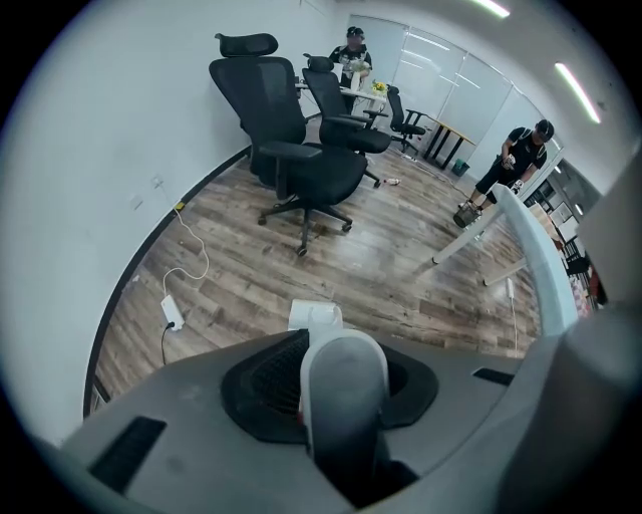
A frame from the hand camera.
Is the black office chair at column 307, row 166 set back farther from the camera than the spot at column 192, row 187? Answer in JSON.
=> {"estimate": false}
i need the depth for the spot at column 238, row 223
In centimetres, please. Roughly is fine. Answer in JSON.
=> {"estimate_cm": 102}
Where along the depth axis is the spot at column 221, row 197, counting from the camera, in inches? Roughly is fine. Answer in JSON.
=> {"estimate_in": 44}
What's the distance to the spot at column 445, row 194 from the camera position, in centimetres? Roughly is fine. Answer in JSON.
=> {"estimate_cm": 164}
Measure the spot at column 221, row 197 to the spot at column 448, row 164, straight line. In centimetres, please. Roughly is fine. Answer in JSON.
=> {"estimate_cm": 389}
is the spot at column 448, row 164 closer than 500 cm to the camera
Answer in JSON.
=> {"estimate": true}
